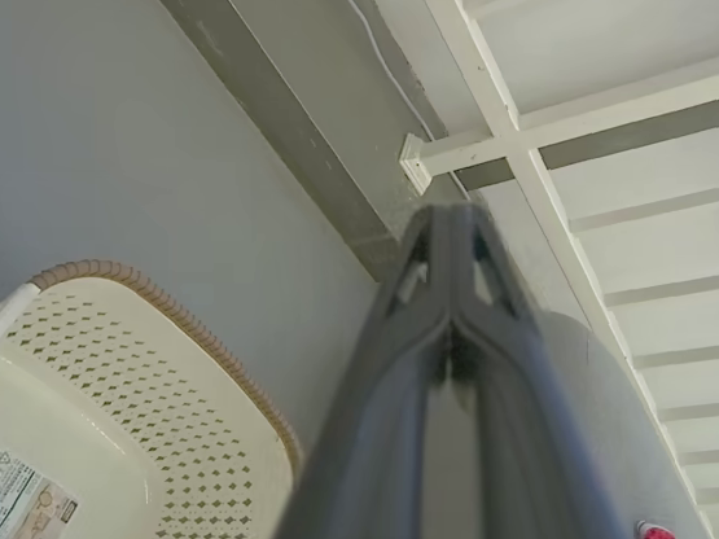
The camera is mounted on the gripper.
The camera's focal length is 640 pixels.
1. Depth estimate for point (509, 189), please.
1: 4512 mm 2: 2253 mm 3: 1125 mm 4: 562 mm
3: 1125 mm
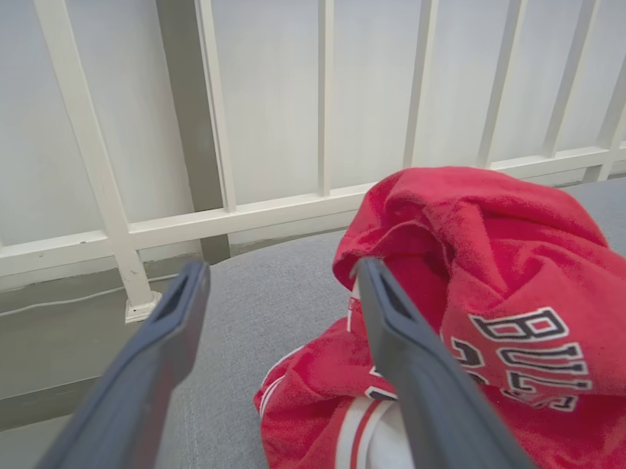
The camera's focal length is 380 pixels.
2. Depth estimate for point (616, 3), please.
1: 532 mm 2: 2268 mm 3: 1399 mm 4: 862 mm
4: 862 mm
